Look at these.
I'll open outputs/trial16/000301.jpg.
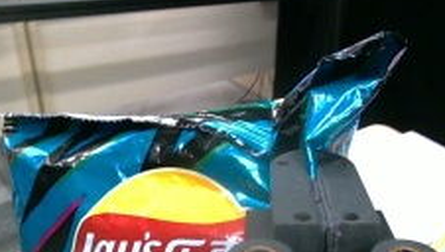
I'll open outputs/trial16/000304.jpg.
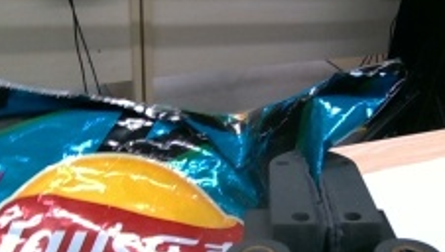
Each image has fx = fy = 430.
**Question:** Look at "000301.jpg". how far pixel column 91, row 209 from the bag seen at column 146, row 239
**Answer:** ~2.0 centimeters

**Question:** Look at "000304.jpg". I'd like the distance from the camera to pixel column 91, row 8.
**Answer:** Approximately 128.3 centimeters.

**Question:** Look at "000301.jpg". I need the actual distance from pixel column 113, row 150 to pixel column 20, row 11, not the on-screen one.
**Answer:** Roughly 93.5 centimeters.

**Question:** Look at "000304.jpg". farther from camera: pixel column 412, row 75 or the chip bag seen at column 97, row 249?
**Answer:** It would be pixel column 412, row 75.

